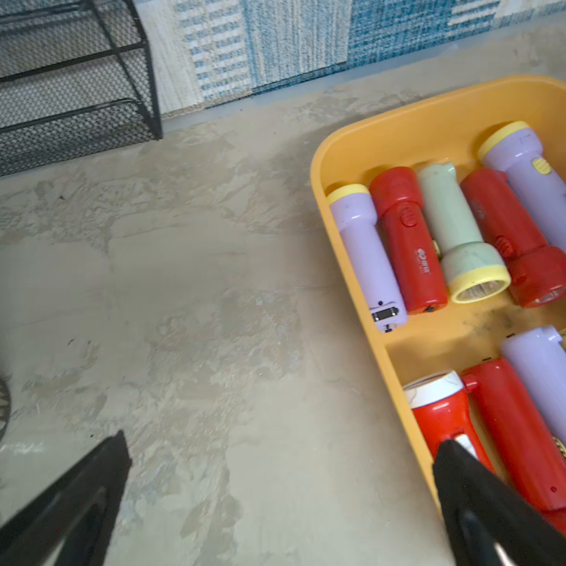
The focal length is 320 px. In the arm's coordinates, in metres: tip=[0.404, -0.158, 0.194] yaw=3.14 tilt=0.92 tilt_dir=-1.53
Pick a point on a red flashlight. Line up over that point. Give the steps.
Red flashlight: pixel (546, 277)
Going straight down, the gripper lands at: (300, 447)
Error right in the picture: about 0.194 m
Error up in the picture: about 0.108 m
Picture right, in the arm's axes = (cos(yaw), sin(yaw)) = (cos(3.14), sin(3.14)) = (-1.000, 0.002)
Picture up, in the arm's axes = (-sin(yaw), cos(yaw)) = (-0.002, -1.000)
Move = error right * picture right + error up * picture up = 0.194 * (-1.000, 0.002) + 0.108 * (-0.002, -1.000) = (-0.194, -0.108) m
Goal = tip + move = (0.404, -0.158) + (-0.194, -0.108) = (0.210, -0.266) m
Distance to move = sqrt((-0.194)^2 + (-0.108)^2) = 0.222 m
Lined up already (within 0.02 m)? 0.222 >= 0.02, so no
